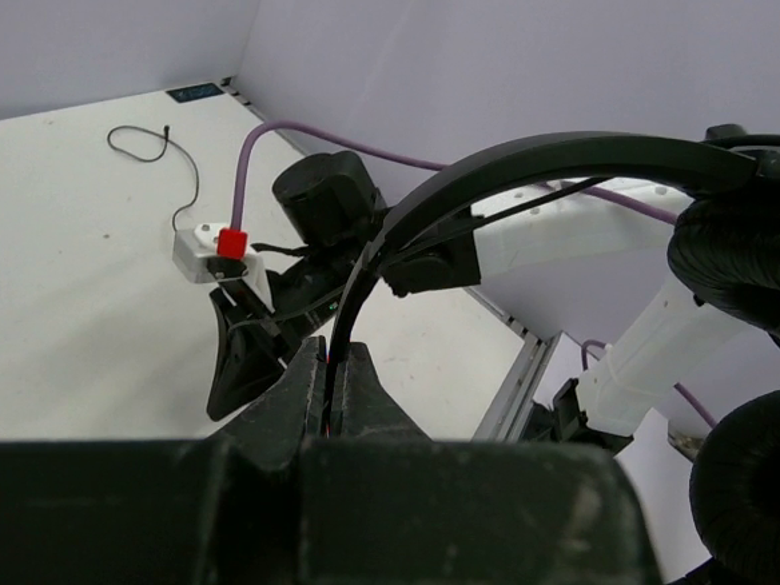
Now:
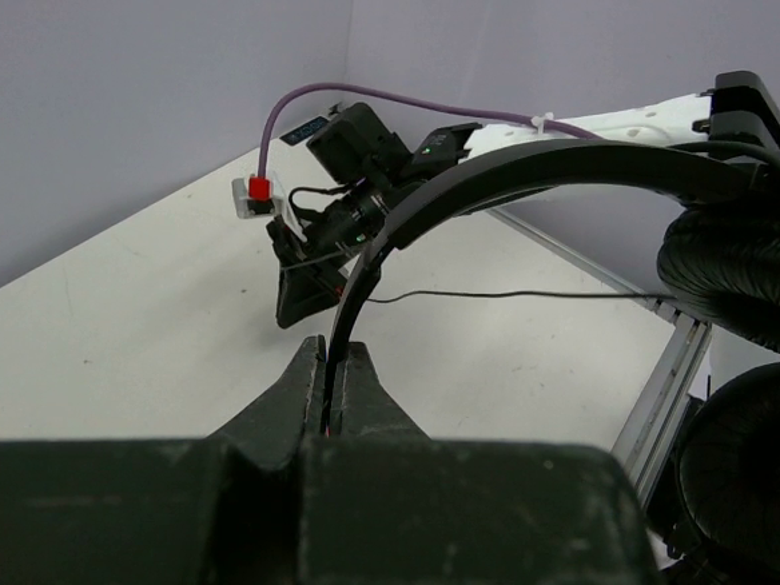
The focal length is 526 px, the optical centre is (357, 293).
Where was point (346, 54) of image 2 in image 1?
[252, 27]
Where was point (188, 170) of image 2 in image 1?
[54, 94]
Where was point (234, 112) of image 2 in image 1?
[122, 46]
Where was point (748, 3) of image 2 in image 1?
[618, 66]
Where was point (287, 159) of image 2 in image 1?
[173, 115]
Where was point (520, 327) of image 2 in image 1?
[394, 322]
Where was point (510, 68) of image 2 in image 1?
[414, 78]
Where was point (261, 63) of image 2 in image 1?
[164, 1]
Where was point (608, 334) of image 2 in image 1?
[470, 340]
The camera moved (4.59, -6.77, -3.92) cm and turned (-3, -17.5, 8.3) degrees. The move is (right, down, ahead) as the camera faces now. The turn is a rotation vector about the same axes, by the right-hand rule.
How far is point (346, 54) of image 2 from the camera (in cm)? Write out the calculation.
Same point in image 1: (252, 27)
Lens distortion: small
Corrected for the turn = (252, 27) rotated by (3, 17.5, -8.3) degrees = (374, 5)
Shift in y = 5 − 54 = -49 px
Pixels from centre = 5 − 293 = -288 px
Depth = (focal length × move down − pixels from centre × move ahead) ÷ shift = (526 × (-6.77) − (-288) × (-3.92)) ÷ (-49) = (-3561.02 − 1128.96) ÷ (-49) = -4689.98 ÷ (-49) = 95.7 cm
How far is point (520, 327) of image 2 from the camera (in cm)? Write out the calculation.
Same point in image 1: (394, 322)
Lens distortion: small
Corrected for the turn = (394, 322) rotated by (3, 17.5, -8.3) degrees = (566, 277)
Shift in y = 277 − 327 = -50 px
Pixels from centre = 277 − 293 = -16 px
Depth = (focal length × move down − pixels from centre × move ahead) ÷ shift = (526 × (-6.77) − (-16) × (-3.92)) ÷ (-50) = (-3561.02 − 62.72) ÷ (-50) = -3623.74 ÷ (-50) = 72.5 cm
